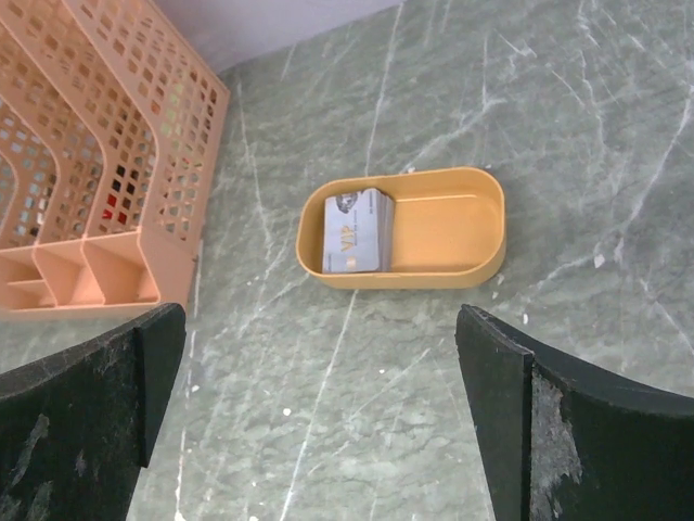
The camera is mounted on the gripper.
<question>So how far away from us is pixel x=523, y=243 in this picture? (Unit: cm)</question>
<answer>41.5</answer>
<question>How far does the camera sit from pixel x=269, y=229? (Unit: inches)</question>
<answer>20.8</answer>
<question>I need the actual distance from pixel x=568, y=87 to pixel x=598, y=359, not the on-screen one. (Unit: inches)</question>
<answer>10.3</answer>
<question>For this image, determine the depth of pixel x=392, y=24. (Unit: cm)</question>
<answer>58.1</answer>
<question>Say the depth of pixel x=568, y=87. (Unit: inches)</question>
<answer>18.0</answer>
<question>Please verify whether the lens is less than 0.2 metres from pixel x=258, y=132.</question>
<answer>no</answer>
